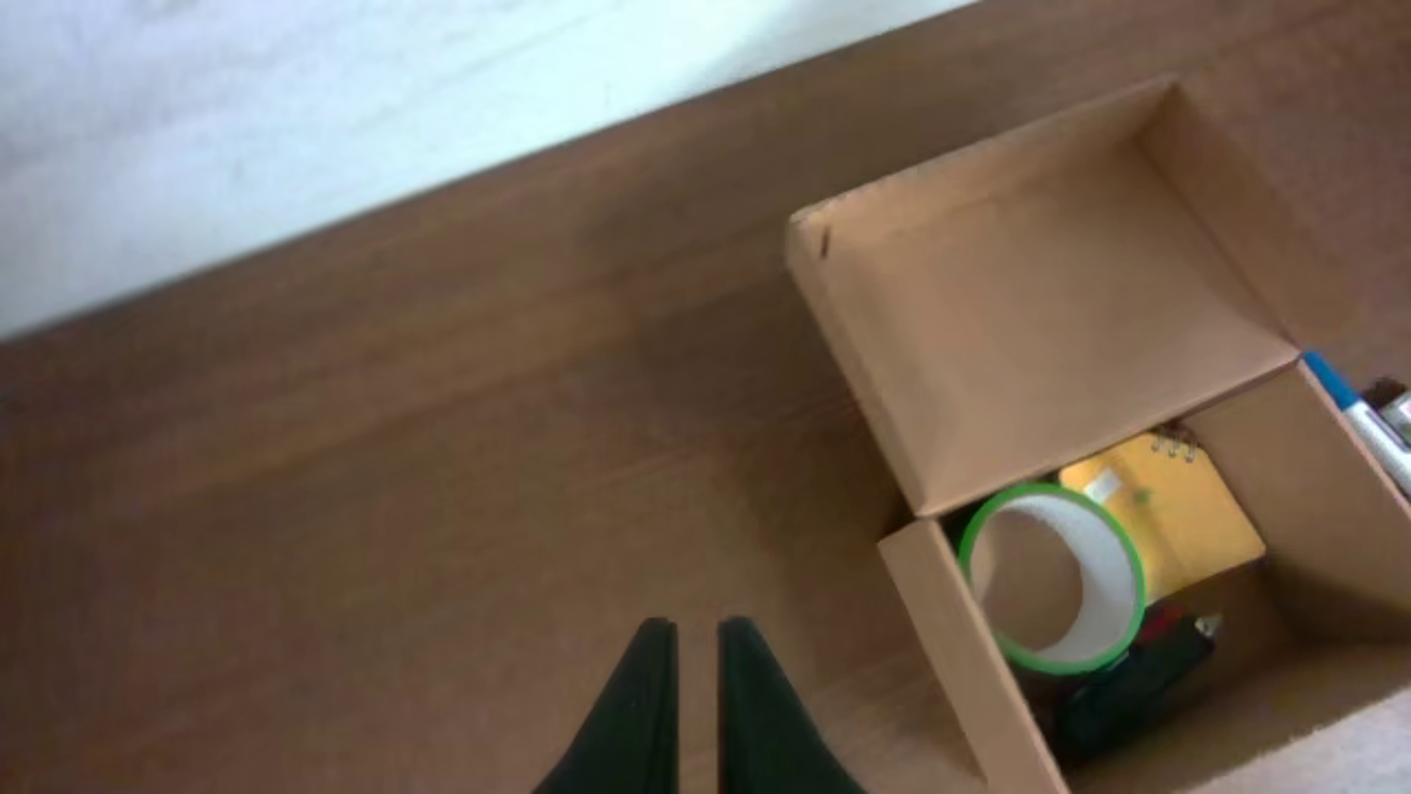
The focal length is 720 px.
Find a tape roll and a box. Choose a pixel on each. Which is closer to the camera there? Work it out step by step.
Tape roll: pixel (1041, 506), depth ≈ 37.7 cm
Box: pixel (1070, 285), depth ≈ 33.7 cm
Comparison: 33.7 < 37.7
Closer: box
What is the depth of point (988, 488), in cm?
31.0
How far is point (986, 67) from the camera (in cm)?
50.0
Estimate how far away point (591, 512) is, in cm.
41.5
